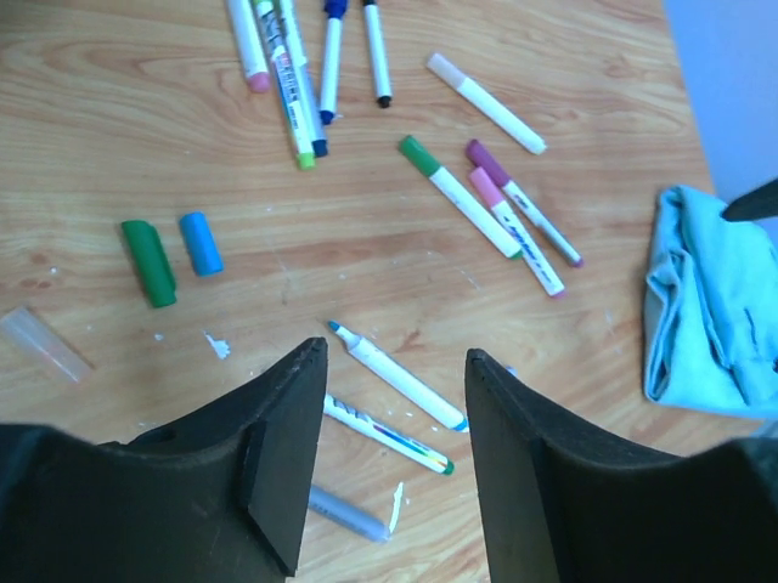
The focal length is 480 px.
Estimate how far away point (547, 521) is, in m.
0.06
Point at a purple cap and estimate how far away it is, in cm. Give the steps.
Position in the image: (477, 152)
Endpoints: (468, 144), (506, 182)
Span in pixels = √((506 − 468)² + (182 − 144)²) = 54 px
Physical span ≈ 4.1 cm
Depth = focal length × physical span / span in pixels = 480 × 4.1 / 54 = 36.4 cm
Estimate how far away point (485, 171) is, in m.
0.35
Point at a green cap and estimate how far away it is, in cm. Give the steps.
Position in the image: (409, 146)
Endpoints: (402, 139), (435, 172)
Span in pixels = √((435 − 402)² + (172 − 139)²) = 47 px
Physical span ≈ 3.1 cm
Depth = focal length × physical span / span in pixels = 480 × 3.1 / 47 = 31.7 cm
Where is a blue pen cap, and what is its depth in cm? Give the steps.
Position in the image: (198, 237)
Endpoints: (190, 214), (211, 275)
Span in pixels = √((211 − 190)² + (275 − 214)²) = 65 px
Physical span ≈ 3.2 cm
Depth = focal length × physical span / span in pixels = 480 × 3.2 / 65 = 23.6 cm
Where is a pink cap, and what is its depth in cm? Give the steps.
Position in the image: (490, 193)
Endpoints: (473, 170), (497, 203)
Span in pixels = √((497 − 473)² + (203 − 170)²) = 41 px
Physical span ≈ 3.1 cm
Depth = focal length × physical span / span in pixels = 480 × 3.1 / 41 = 36.3 cm
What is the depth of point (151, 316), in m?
0.22
